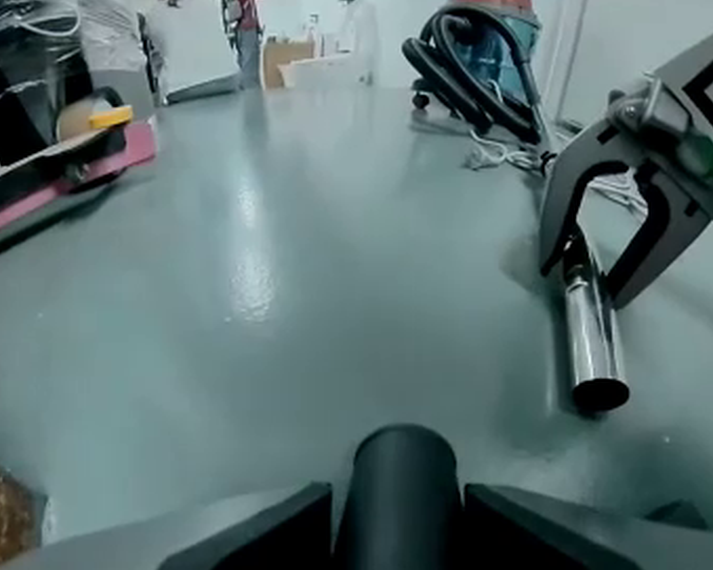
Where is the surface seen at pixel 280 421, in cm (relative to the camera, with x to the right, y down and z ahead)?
(-3.8, 6.6, 14.5)

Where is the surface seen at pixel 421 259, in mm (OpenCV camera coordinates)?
(52, -21, 255)

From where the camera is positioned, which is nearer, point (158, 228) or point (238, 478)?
point (238, 478)

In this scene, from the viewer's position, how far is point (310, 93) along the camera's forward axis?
130.6 cm

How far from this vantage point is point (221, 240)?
28.6cm

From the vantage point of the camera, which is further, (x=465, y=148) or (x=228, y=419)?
(x=465, y=148)

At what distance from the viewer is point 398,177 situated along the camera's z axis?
41.3 cm

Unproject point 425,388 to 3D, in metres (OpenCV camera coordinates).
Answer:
(0.036, 0.054, 0.158)

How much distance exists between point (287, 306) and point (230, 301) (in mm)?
42

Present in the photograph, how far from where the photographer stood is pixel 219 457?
130 mm

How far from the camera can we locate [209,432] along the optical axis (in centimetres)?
14.0

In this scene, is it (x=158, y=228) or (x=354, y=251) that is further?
(x=158, y=228)

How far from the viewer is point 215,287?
0.758 ft

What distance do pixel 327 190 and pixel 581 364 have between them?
0.320 m

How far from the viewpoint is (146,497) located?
4.43 inches

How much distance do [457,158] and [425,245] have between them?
0.307 m

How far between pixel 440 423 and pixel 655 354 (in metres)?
0.178

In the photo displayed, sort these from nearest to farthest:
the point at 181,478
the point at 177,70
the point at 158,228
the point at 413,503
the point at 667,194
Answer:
1. the point at 413,503
2. the point at 181,478
3. the point at 667,194
4. the point at 158,228
5. the point at 177,70

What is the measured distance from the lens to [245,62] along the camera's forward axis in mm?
3180

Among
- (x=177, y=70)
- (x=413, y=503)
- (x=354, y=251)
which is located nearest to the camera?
(x=413, y=503)

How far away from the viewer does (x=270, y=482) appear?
0.395ft

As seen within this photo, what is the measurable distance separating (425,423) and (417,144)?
54.9 centimetres

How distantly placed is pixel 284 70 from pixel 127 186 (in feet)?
11.406
